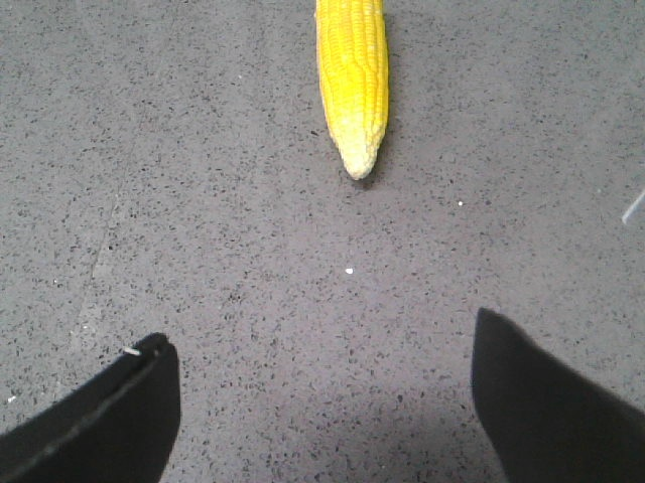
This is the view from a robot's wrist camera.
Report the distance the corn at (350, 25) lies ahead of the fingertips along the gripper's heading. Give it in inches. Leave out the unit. 10.7
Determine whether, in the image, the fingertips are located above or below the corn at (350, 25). below
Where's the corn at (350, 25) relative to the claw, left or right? right
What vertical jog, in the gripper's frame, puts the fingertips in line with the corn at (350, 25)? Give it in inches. up: 3.2
